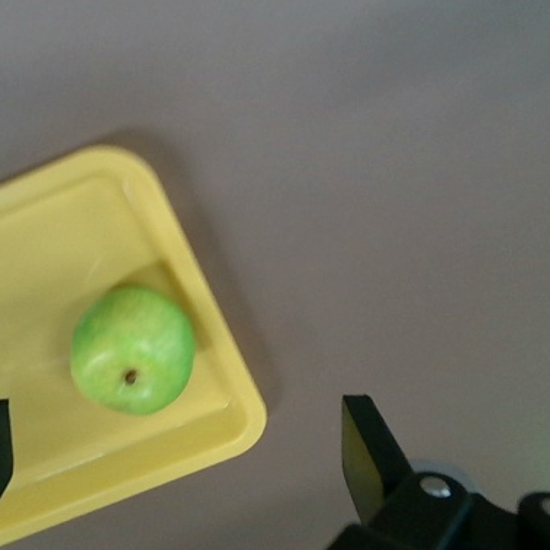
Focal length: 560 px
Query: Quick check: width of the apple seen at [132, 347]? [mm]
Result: 79 mm.
